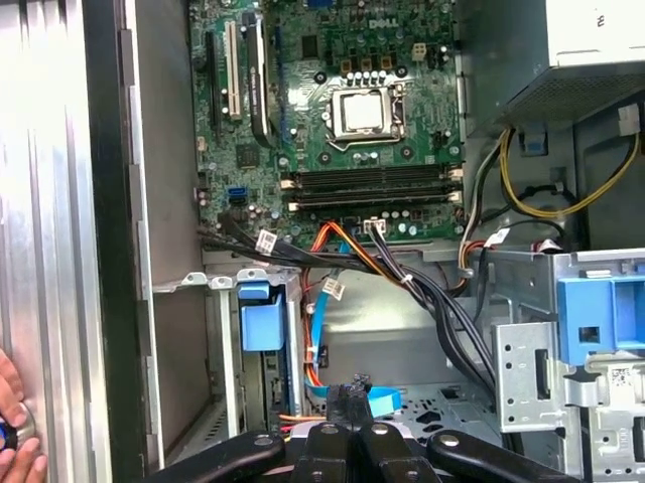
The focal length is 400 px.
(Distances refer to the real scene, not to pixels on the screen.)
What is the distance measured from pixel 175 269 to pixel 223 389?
5.61 inches

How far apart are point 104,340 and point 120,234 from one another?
5.9 centimetres

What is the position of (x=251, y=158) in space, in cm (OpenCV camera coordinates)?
(-6.7, -8.2, 37.2)

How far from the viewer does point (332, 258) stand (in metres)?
0.32

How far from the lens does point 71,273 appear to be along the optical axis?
0.40m

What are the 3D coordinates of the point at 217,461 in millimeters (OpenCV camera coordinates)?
(-26, 52, 96)

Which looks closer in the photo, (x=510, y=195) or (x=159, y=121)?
(x=159, y=121)

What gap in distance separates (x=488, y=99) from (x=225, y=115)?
23.1 centimetres

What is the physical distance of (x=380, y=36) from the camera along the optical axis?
1.179 feet

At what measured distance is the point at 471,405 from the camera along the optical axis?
1.179 ft

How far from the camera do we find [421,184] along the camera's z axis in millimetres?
365

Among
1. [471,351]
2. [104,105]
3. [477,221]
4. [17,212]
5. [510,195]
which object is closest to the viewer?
[104,105]

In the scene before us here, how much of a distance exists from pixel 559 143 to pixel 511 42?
0.15 m

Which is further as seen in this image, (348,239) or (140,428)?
(348,239)

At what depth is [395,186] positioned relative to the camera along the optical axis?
14.37 inches

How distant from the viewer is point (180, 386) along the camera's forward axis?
1.009ft

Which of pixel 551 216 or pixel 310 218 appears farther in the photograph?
pixel 310 218

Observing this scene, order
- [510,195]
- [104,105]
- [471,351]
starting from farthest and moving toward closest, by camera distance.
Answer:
[510,195]
[471,351]
[104,105]

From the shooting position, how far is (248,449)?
101 millimetres

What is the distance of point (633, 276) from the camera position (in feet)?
0.70

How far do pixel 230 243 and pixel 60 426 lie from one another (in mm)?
279

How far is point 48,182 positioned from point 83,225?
0.06 m

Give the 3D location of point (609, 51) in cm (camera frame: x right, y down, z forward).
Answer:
(16.0, -10.8, 22.0)
